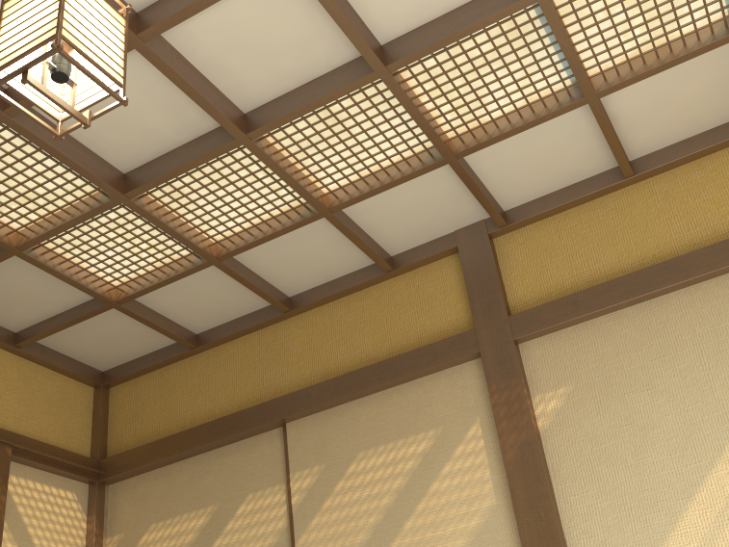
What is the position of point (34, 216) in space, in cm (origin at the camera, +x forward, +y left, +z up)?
(432, 167, 29)

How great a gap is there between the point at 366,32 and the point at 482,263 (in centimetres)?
164

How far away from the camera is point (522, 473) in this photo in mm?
4103

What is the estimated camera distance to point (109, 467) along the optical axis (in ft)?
17.9

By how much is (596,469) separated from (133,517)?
2.89 metres

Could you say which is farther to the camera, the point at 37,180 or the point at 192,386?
the point at 192,386

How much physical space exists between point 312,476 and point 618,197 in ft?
7.41

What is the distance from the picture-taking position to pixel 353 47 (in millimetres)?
3662

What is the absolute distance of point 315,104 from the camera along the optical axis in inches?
148

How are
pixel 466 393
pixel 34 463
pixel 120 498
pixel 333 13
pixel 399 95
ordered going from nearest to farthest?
pixel 333 13 < pixel 399 95 < pixel 466 393 < pixel 34 463 < pixel 120 498

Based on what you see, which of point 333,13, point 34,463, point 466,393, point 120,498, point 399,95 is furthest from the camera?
point 120,498

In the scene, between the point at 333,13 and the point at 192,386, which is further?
the point at 192,386

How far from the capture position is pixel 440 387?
4605 mm

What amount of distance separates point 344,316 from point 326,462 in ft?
2.88

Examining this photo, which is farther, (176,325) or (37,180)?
(176,325)

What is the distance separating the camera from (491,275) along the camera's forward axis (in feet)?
15.2

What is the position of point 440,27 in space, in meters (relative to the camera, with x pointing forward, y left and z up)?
(3.54, -0.32, 1.02)

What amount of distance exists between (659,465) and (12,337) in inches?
148

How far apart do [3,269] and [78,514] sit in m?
1.65

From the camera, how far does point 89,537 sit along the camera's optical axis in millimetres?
5276

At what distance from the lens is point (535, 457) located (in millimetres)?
4099

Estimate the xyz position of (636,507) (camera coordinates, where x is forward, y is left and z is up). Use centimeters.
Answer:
(385, -122, -106)

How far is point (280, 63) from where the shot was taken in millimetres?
3688
